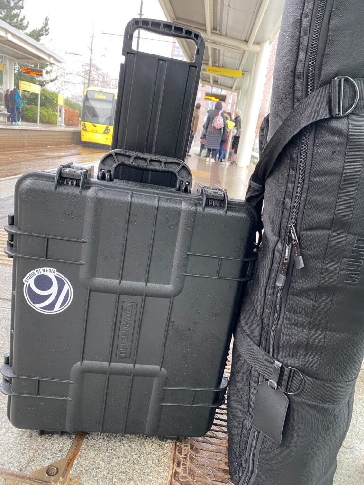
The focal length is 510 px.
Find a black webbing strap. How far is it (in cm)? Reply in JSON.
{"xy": [292, 374], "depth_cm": 90.9}
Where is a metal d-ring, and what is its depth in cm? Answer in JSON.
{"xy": [340, 95], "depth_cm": 81.5}
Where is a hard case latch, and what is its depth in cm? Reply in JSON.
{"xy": [73, 175], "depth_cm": 88.6}
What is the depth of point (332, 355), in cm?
89.7
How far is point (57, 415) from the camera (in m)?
1.003
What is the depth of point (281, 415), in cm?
91.3
